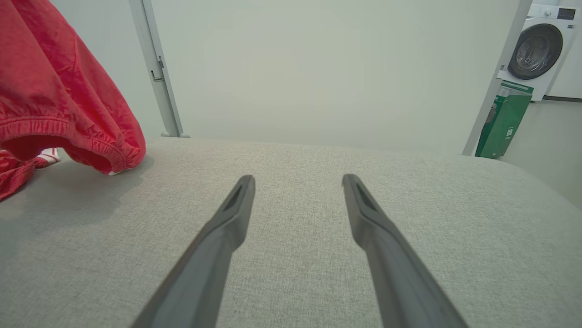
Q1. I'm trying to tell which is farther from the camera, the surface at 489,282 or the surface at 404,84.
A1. The surface at 404,84, I'd say.

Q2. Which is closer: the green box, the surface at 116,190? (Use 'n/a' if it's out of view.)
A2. Looks like the surface at 116,190.

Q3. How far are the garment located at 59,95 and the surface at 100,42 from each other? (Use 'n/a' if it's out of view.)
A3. About 65.3 cm.

